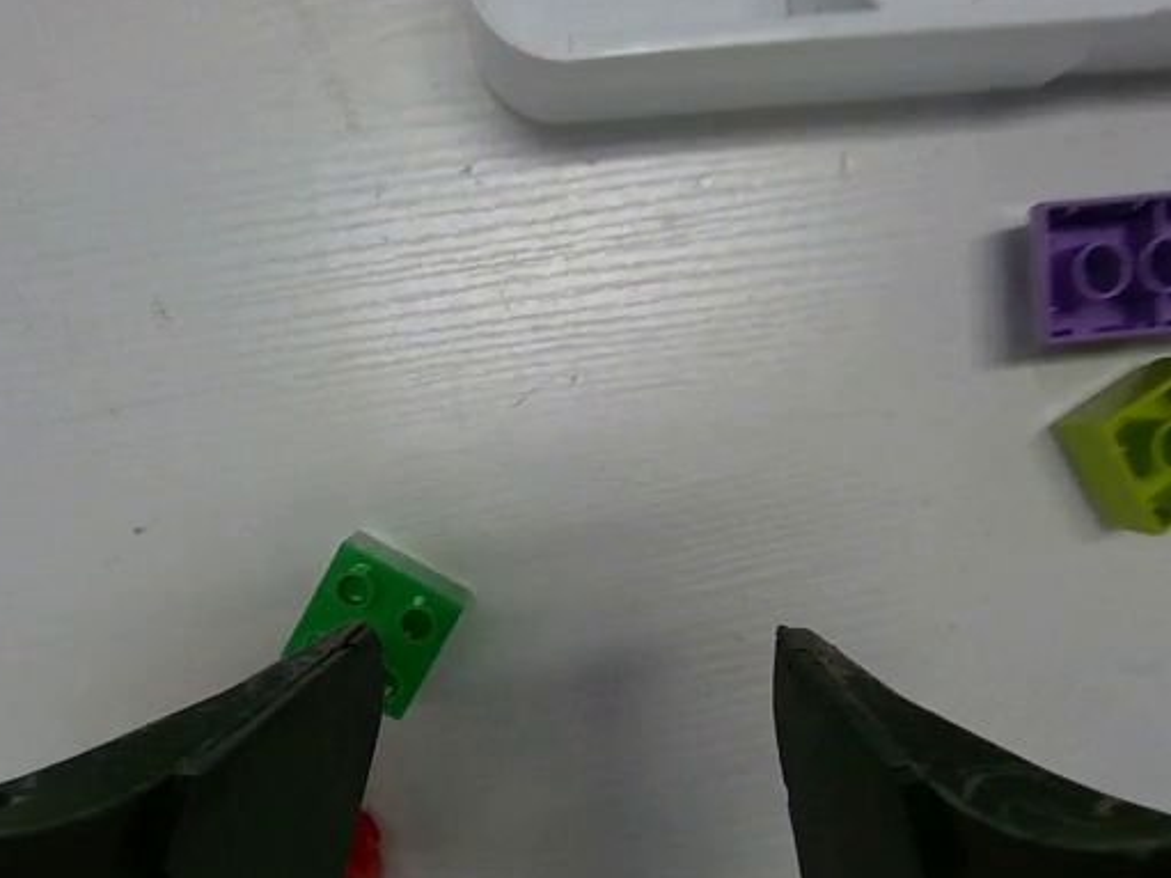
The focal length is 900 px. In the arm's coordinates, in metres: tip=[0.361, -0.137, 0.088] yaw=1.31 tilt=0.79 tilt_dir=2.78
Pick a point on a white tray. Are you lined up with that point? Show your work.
White tray: at (569, 53)
Spot straight below the gripper: (557, 579)
Offset right in the picture ≈ 0.001 m
Offset up in the picture ≈ 0.107 m
Picture right, in the arm's axes = (cos(yaw), sin(yaw)) = (cos(1.31), sin(1.31)) = (0.258, 0.966)
Picture up, in the arm's axes = (-sin(yaw), cos(yaw)) = (-0.966, 0.258)
Move = offset right * picture right + offset up * picture up = 0.001 * (0.258, 0.966) + 0.107 * (-0.966, 0.258) = (-0.103, 0.029) m
Goal = tip + move = (0.361, -0.137) + (-0.103, 0.029) = (0.258, -0.108) m
Length of the move = sqrt((-0.103)^2 + 0.029^2) = 0.107 m
Lined up (within 0.02 m)? 0.107 >= 0.02, so no
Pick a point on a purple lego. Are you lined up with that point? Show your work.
Purple lego: at (1156, 262)
Spot straight below the gripper: (557, 579)
Offset right in the picture ≈ 0.141 m
Offset up in the picture ≈ 0.076 m
Picture right, in the arm's axes = (cos(yaw), sin(yaw)) = (cos(1.31), sin(1.31)) = (0.258, 0.966)
Picture up, in the arm's axes = (-sin(yaw), cos(yaw)) = (-0.966, 0.258)
Move = offset right * picture right + offset up * picture up = 0.141 * (0.258, 0.966) + 0.076 * (-0.966, 0.258) = (-0.037, 0.156) m
Goal = tip + move = (0.361, -0.137) + (-0.037, 0.156) = (0.324, 0.019) m
Length of the move = sqrt((-0.037)^2 + 0.156^2) = 0.160 m
Lined up (within 0.02 m)? 0.160 >= 0.02, so no
